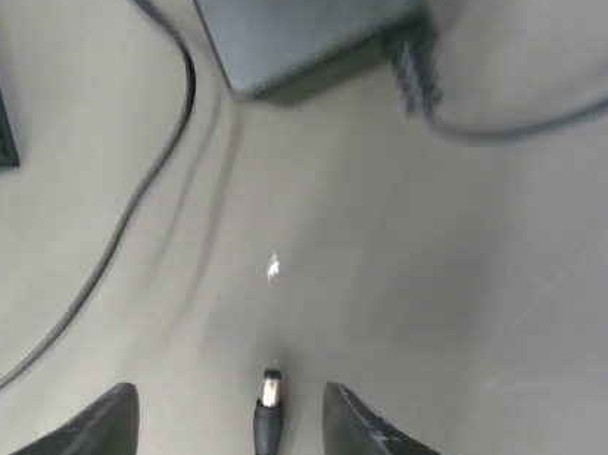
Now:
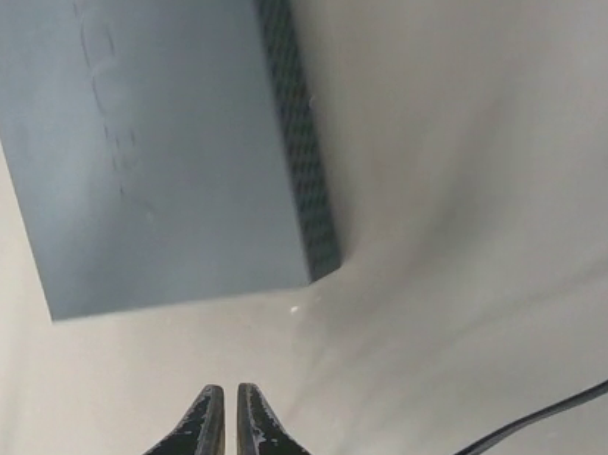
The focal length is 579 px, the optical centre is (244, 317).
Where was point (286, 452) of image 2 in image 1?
on the gripper
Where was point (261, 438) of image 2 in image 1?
on the gripper
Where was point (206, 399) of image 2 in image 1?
on the gripper
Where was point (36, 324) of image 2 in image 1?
out of view
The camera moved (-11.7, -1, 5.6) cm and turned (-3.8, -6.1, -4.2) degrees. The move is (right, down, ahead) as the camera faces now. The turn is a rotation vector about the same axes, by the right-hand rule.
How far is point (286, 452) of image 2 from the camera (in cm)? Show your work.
Same point in image 1: it moves with the camera, so can't triangulate
Depth ≈ 9.7 cm
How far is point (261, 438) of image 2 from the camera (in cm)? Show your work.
Same point in image 1: it moves with the camera, so can't triangulate
Depth ≈ 10.4 cm
